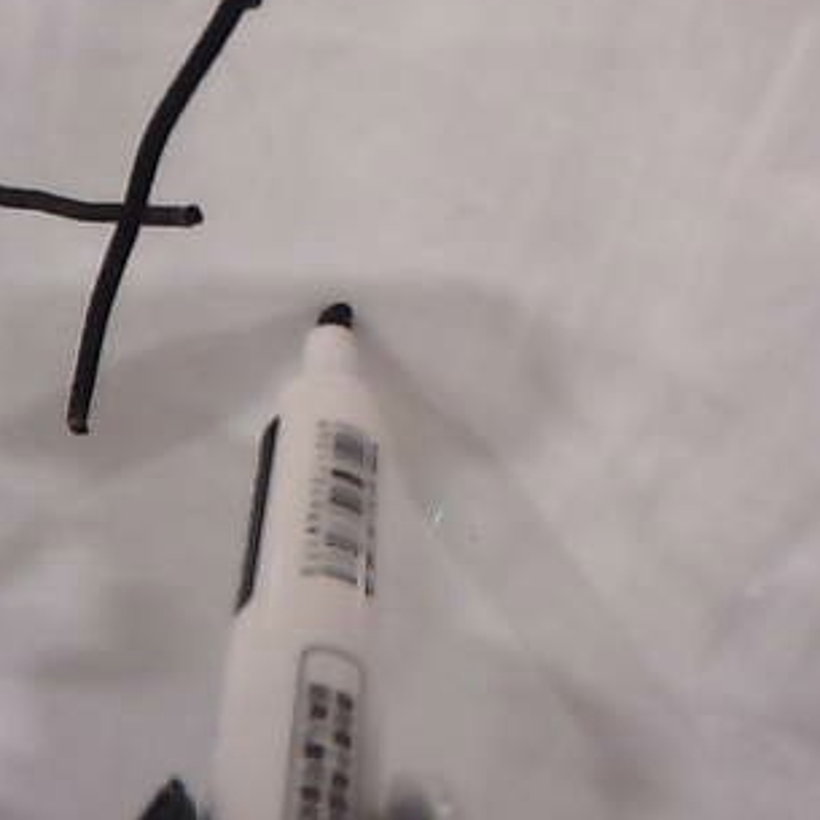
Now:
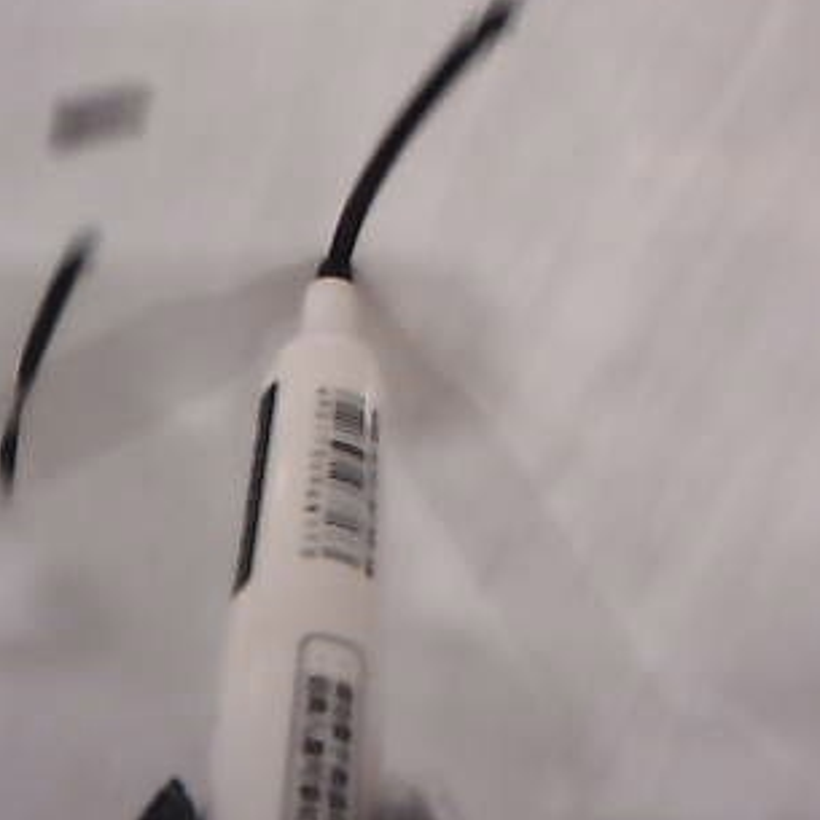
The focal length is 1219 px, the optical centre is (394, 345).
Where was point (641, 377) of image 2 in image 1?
out of view
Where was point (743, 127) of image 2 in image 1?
out of view
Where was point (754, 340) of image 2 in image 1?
out of view
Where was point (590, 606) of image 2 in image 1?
out of view
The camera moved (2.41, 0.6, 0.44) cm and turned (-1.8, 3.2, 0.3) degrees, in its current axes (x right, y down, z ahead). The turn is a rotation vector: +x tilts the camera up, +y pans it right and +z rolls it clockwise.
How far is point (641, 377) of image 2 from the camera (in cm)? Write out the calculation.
In image 1: out of view, so can't triangulate
Depth ≈ 16.0 cm
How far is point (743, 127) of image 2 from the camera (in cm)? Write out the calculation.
In image 1: out of view, so can't triangulate
Depth ≈ 14.5 cm
